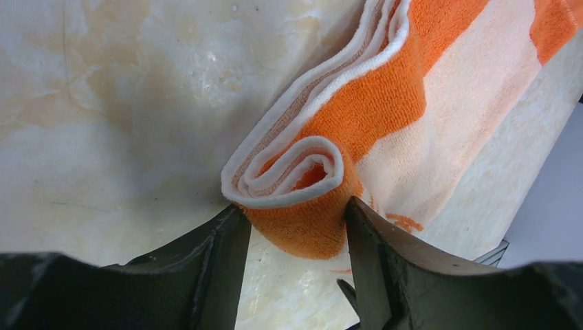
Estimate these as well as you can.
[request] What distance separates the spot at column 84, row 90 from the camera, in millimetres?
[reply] 93 millimetres.
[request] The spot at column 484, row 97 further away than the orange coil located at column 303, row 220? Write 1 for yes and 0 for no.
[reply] 1
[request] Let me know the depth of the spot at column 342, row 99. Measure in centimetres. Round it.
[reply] Roughly 14 centimetres from the viewpoint.
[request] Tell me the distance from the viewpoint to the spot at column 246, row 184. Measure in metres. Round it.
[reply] Roughly 0.14 metres from the viewpoint.
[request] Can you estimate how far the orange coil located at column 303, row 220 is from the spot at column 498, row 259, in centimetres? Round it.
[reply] roughly 76 centimetres
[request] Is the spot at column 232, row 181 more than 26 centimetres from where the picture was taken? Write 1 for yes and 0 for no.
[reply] 0
